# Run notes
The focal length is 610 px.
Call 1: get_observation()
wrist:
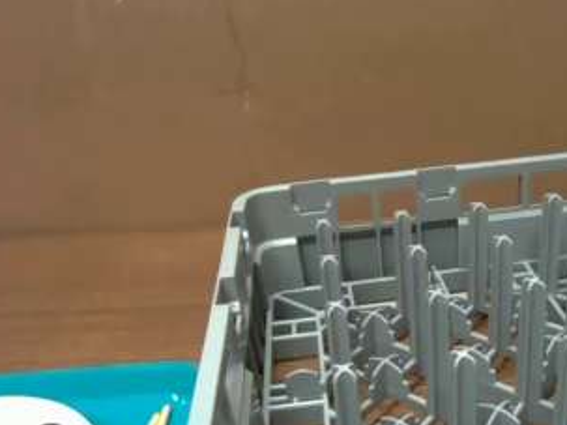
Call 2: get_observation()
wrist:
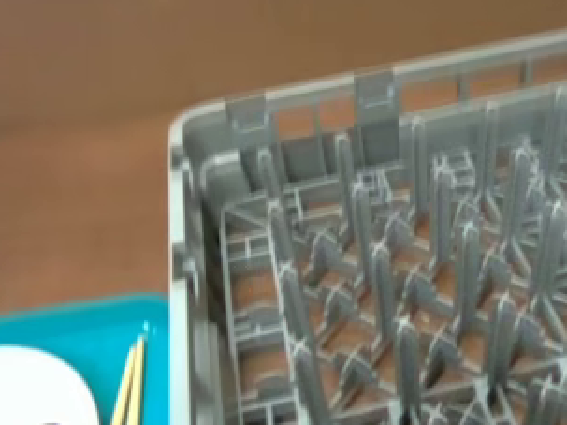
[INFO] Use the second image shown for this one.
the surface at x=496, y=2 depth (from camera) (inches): 21.7
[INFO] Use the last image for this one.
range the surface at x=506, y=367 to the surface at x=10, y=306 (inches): 14.5
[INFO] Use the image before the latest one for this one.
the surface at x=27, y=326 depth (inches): 20.7
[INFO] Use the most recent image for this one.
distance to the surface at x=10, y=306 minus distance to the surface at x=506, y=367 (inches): 6.4
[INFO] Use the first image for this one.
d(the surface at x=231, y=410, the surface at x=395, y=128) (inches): 15.2
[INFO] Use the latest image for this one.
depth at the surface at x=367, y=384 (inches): 14.4
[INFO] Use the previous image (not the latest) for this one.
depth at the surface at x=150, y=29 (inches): 23.4
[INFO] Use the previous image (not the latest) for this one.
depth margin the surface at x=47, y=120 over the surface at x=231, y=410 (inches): 15.2
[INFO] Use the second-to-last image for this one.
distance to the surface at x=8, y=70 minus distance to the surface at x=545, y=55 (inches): 3.9
